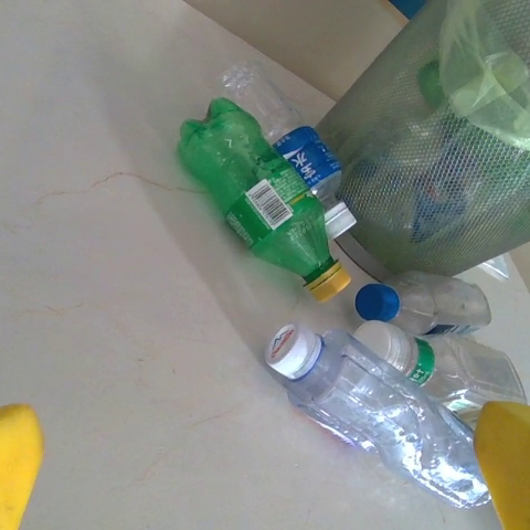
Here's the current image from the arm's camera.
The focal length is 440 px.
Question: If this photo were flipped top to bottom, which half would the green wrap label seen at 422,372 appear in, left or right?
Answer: Right.

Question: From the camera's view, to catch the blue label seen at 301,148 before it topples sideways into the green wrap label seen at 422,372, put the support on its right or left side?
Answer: Right.

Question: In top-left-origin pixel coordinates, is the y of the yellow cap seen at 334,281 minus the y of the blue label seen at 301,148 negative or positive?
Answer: Positive.

